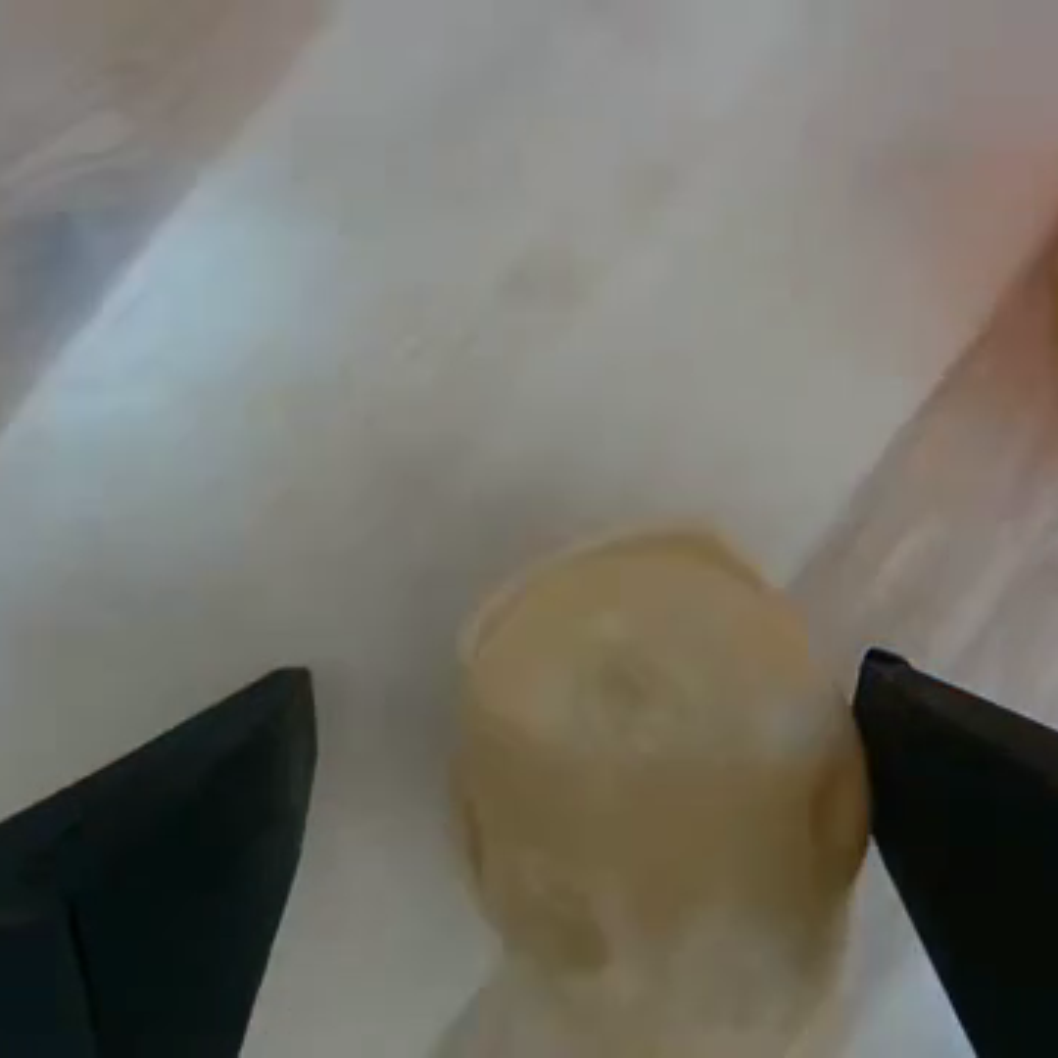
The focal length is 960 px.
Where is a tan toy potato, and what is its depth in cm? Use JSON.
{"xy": [659, 768], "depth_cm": 9.2}
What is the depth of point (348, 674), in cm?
11.6
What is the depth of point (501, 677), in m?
0.096
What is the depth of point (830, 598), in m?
0.124
